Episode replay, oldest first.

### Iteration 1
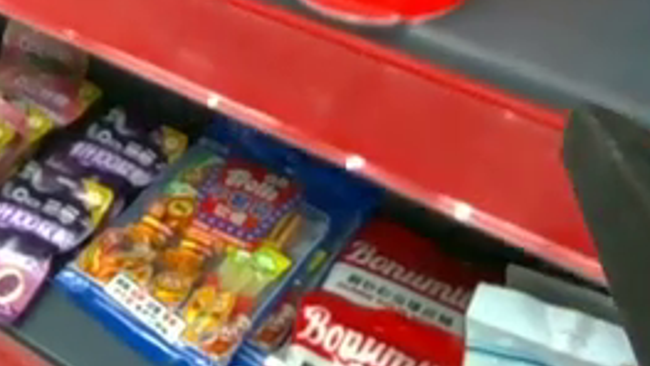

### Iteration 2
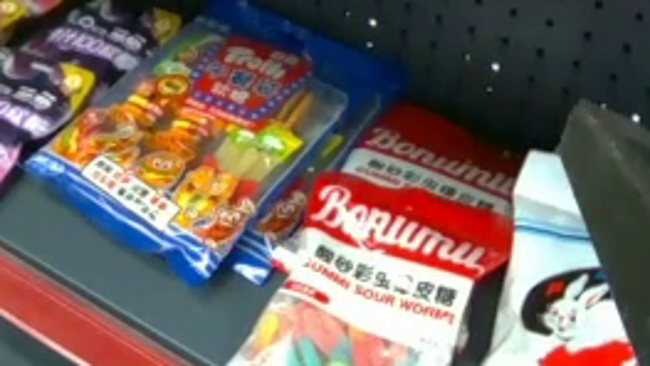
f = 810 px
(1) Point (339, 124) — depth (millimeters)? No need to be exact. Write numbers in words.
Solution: Six hundred seven millimetres
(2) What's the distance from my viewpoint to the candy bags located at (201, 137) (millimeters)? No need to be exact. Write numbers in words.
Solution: Five hundred sixty-eight millimetres
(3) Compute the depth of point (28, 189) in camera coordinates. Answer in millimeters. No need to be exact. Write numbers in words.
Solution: Five hundred fifty-seven millimetres
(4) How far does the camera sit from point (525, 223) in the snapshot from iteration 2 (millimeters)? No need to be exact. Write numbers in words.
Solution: Five hundred sixteen millimetres
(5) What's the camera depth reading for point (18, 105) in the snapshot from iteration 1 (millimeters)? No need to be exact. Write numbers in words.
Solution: Seven hundred eighty-four millimetres
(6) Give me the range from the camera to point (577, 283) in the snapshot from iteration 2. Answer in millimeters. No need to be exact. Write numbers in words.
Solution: Four hundred ninety-one millimetres
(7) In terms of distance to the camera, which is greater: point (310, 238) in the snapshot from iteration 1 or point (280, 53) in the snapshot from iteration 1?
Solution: Point (310, 238) in the snapshot from iteration 1
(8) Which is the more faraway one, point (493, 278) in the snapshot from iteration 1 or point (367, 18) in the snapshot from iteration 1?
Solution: Point (493, 278) in the snapshot from iteration 1
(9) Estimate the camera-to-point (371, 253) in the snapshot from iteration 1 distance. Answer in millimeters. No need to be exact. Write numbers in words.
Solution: Seven hundred twenty-three millimetres
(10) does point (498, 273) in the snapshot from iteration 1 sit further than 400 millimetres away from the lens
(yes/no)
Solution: Yes
